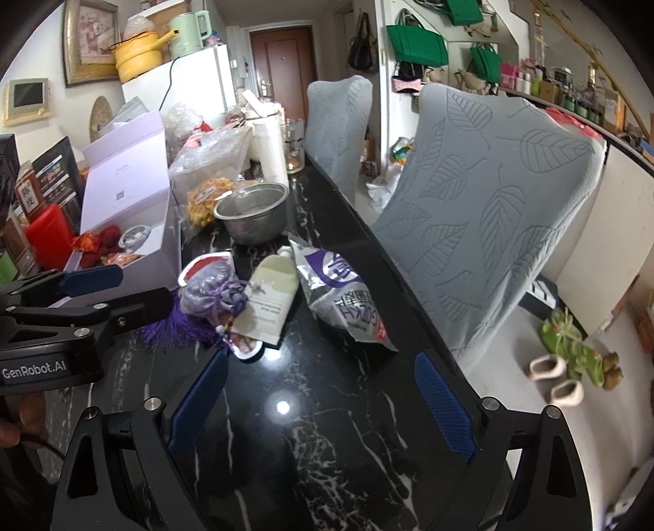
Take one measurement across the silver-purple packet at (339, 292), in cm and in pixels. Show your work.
Real size ≈ 4.8 cm
Edges: (309, 307), (363, 282)
Apparent size = sqrt((363 - 309)^2 + (307 - 282)^2) = 60 px
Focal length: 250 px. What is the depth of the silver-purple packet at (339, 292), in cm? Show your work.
Distance from the camera = focal length * real size / apparent size = 250 * 4.8 / 60 = 20.0 cm
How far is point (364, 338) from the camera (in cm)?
16.9
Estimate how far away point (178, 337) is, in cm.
21.9
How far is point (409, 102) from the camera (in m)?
1.543
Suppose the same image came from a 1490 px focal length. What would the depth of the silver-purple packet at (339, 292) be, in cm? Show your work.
Distance from the camera = focal length * real size / apparent size = 1490 * 4.8 / 60 = 119.2 cm
